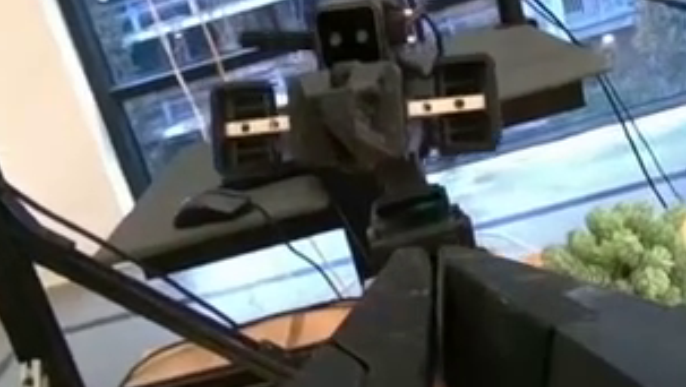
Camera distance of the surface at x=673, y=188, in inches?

The depth is 114.6 inches.

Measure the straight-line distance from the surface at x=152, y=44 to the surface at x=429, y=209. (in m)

About 3.297 meters.

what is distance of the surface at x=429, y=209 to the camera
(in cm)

About 63.2 centimeters.

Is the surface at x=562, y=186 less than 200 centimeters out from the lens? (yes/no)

No.

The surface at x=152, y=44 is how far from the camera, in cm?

That's 366.8 centimeters.

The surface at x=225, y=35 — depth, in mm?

Roughly 3631 millimeters.

